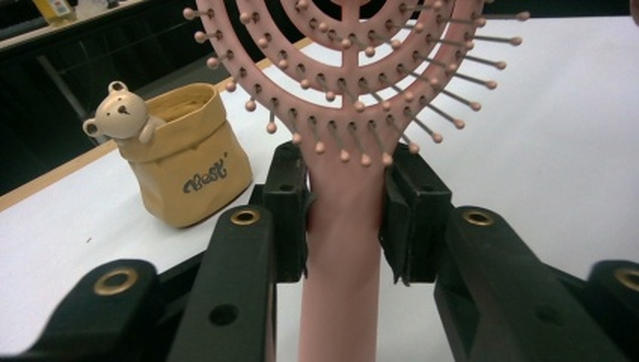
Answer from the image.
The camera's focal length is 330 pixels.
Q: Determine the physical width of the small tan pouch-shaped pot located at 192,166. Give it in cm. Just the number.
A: 6.9
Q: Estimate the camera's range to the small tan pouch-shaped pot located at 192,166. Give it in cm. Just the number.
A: 21.8
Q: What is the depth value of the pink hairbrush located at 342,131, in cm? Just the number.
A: 8.9
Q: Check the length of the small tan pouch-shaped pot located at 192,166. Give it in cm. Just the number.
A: 10.0
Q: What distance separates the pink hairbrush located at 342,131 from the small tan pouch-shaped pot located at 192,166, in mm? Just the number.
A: 158
